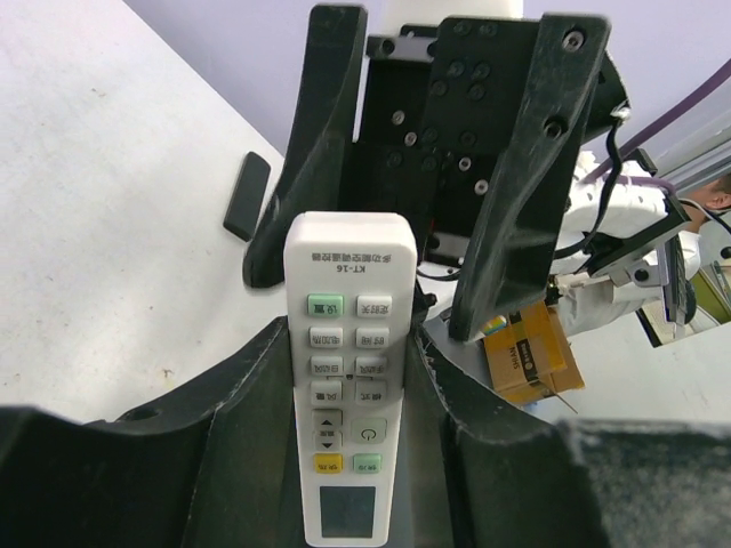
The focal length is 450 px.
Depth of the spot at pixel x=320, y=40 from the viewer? Roughly 175 millimeters.
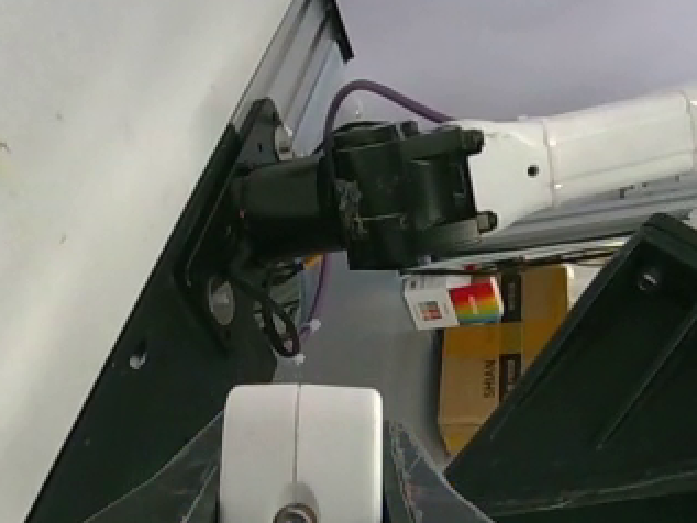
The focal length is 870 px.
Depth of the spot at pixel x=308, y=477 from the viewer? Roughly 104 millimeters.
